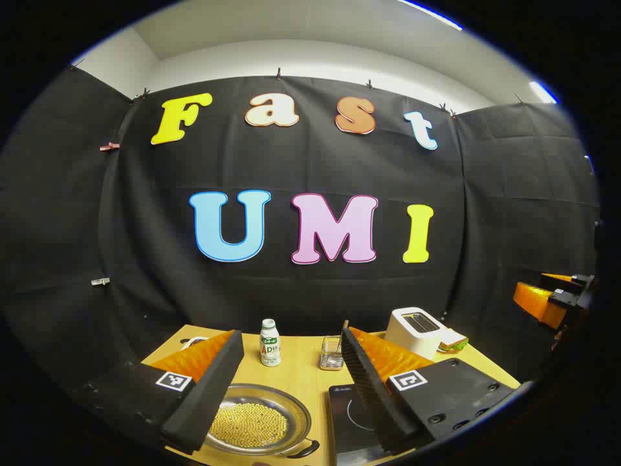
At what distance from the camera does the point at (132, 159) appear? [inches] 26.1 in
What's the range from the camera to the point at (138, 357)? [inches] 23.6 in
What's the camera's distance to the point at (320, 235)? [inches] 32.7 in
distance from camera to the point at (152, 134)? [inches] 26.8 in
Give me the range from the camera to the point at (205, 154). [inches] 29.3 in
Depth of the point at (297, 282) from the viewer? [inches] 32.6 in
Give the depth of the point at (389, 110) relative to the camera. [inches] 33.5 in
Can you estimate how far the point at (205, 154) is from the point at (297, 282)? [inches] 29.0 in
